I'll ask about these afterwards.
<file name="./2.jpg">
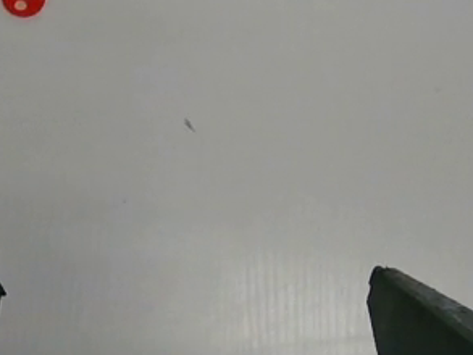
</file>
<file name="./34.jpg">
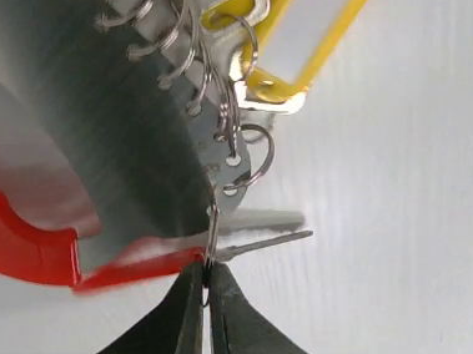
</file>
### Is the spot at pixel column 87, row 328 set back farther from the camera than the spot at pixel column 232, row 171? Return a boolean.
true

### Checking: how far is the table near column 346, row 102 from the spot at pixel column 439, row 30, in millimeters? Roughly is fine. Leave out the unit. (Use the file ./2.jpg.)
68

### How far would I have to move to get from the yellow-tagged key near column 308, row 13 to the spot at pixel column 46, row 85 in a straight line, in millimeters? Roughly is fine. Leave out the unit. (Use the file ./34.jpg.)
72

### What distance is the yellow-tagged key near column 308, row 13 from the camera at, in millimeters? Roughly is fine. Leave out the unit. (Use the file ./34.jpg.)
135

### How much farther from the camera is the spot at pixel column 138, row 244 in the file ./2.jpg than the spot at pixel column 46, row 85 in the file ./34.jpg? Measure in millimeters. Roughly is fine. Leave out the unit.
181

